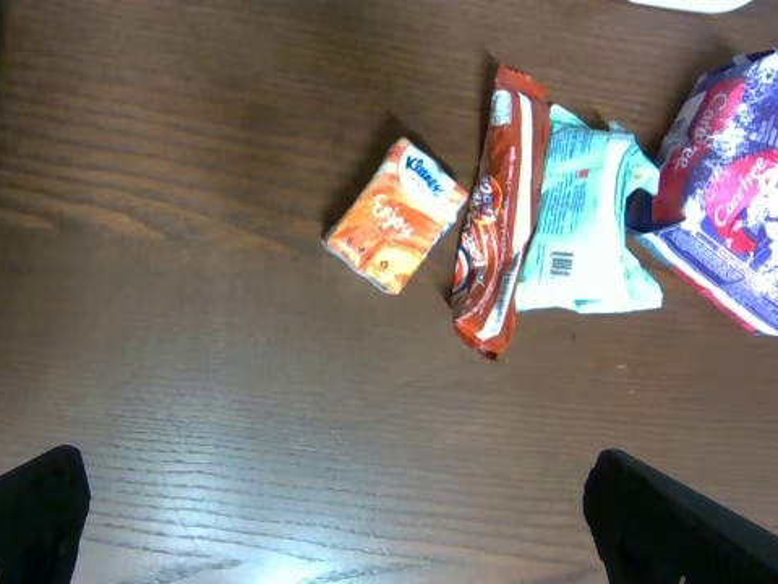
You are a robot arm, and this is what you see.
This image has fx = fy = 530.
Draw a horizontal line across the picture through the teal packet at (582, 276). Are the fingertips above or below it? below
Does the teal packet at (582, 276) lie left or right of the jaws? right
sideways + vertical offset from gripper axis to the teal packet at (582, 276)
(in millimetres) right 140mm and down 49mm
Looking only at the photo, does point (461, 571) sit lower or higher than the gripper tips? lower
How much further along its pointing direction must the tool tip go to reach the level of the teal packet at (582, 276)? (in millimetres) around 198mm
